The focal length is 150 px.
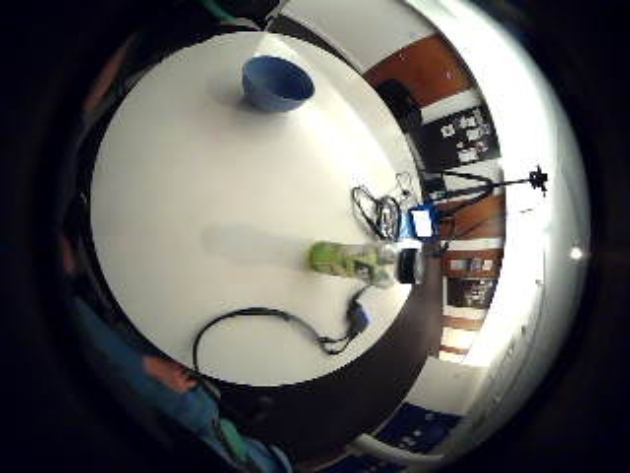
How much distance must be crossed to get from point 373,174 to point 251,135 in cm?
31.5

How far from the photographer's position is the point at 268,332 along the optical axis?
0.201m

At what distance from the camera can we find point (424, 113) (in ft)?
4.255

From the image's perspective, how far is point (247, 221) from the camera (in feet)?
0.653

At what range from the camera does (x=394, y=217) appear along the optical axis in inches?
16.70

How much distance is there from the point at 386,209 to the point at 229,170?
0.388m

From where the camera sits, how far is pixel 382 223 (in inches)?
14.74

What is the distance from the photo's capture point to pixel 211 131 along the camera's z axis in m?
0.165

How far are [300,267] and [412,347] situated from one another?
762 millimetres

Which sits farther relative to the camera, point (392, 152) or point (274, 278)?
point (392, 152)

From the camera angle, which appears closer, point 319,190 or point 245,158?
point 245,158

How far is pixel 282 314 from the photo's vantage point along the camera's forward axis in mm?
214

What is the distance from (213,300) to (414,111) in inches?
68.20

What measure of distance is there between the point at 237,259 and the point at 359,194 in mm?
292

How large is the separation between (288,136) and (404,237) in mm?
456

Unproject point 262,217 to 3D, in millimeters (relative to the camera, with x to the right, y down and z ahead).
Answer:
(-85, -15, 213)

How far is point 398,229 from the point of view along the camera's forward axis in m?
0.417

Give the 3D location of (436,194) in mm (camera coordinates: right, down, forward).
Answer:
(966, -280, 1015)

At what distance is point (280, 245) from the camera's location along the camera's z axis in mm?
227

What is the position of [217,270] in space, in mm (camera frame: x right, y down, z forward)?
(-136, 58, 169)

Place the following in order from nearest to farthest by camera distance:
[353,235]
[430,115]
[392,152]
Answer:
[353,235] < [392,152] < [430,115]

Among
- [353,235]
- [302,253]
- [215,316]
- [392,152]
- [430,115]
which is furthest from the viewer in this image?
[430,115]

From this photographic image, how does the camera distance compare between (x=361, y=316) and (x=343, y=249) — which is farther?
(x=361, y=316)
